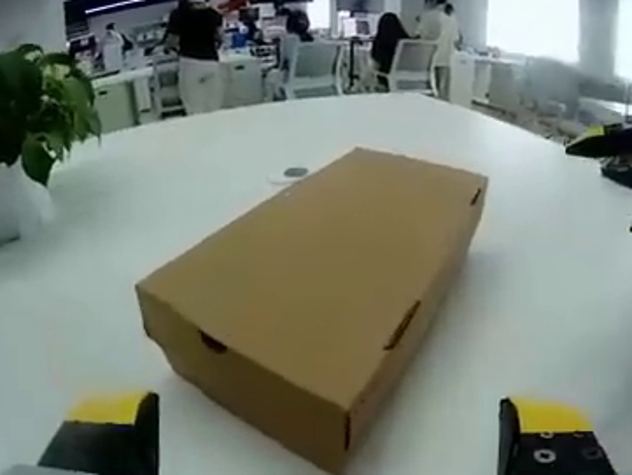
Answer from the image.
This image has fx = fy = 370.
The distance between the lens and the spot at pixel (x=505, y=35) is 3.99 metres.
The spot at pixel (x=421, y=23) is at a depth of 2.96 metres.
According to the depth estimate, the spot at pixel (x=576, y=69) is 3.23 metres from the camera.
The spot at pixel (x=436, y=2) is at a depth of 2.80 metres.
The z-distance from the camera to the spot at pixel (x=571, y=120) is 2.31 metres.
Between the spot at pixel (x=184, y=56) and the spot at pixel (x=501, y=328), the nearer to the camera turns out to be the spot at pixel (x=501, y=328).
